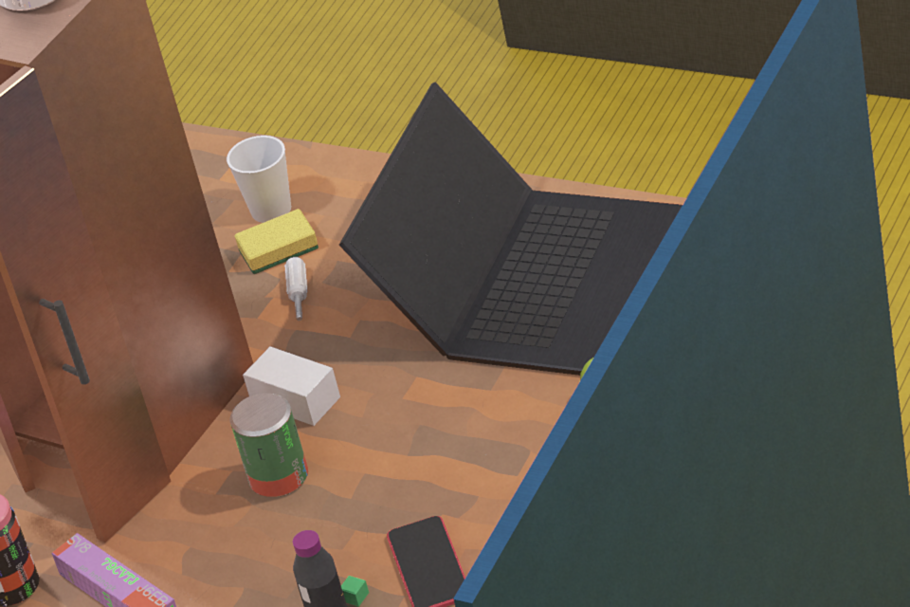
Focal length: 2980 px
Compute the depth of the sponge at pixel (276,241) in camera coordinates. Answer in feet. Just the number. 12.8
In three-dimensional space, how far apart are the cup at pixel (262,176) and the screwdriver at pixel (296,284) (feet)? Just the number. 0.6
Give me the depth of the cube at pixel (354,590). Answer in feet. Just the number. 11.2
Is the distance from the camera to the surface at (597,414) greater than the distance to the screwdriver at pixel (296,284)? no
